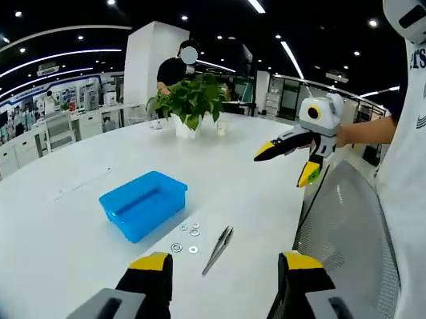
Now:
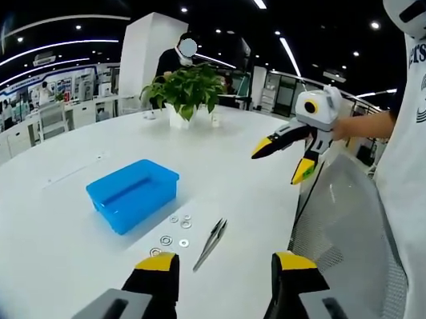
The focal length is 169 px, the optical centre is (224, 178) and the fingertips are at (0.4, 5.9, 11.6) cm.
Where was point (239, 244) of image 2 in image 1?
[244, 250]
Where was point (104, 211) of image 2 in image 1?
[117, 221]
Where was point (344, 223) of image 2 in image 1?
[346, 227]
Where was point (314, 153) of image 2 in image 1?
[318, 157]
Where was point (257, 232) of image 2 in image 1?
[262, 238]
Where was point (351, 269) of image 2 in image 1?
[352, 272]
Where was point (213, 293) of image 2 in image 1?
[220, 296]
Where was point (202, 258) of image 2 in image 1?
[210, 263]
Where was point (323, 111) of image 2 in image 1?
[326, 117]
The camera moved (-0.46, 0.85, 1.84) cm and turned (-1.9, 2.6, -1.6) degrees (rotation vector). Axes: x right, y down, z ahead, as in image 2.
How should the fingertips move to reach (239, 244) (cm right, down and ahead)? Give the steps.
Same point in image 1: (244, 250)
Lens distortion: small
With the camera's turn undone = (244, 250) rotated by (1.9, -2.6, 1.6) degrees = (234, 244)
Parallax in x = 234 - 239 = -5 px, too small to triangulate
Depth ~ 26.9 cm
Right of the camera ~ 2.5 cm
Down from the camera ~ 11.0 cm
From the fingertips = (right, down, depth) - fingertips = (2.5, 11.0, 26.9) - (0.4, 5.9, 11.6) = (2.1, 5.1, 15.3) cm
Between the fingers? no
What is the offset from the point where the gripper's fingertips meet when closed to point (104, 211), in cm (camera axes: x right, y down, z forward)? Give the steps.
Same point in image 1: (117, 221)
Lens distortion: too large to triangulate
Depth ~ 21.0 cm
Right of the camera ~ -18.4 cm
Down from the camera ~ 5.0 cm
From the fingertips = (right, down, depth) - fingertips = (-18.4, 5.0, 21.0) - (0.4, 5.9, 11.6) = (-18.8, -0.9, 9.4) cm
Between the fingers? no
